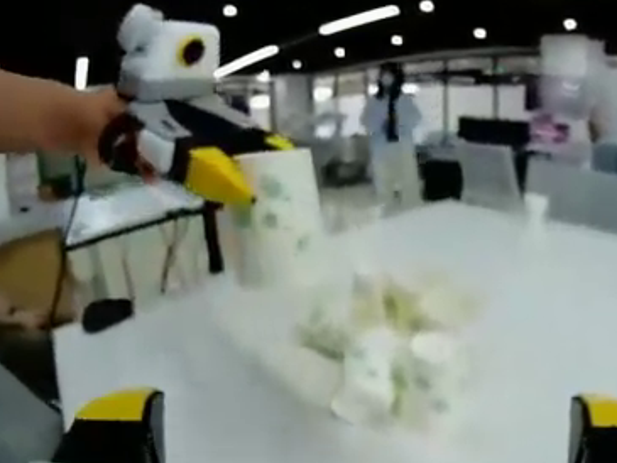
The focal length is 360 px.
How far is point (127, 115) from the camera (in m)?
0.212
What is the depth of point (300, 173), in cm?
21.5
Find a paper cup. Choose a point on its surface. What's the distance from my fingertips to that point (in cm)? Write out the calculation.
Where the fingertips would meet: at (393, 386), depth ≈ 12.8 cm
Paper cup: at (274, 235), depth ≈ 20.9 cm
Ahead = object depth − fingertip depth = 20.9 − 12.8 = 8.1 cm
Right of the fingertips ≈ -6.4 cm
Down from the fingertips ≈ -5.8 cm
Distance = √(ahead² + right² + down²) = √(8.1² + (-6.4)² + (-5.8)²) = 11.8 cm
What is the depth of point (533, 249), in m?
0.770
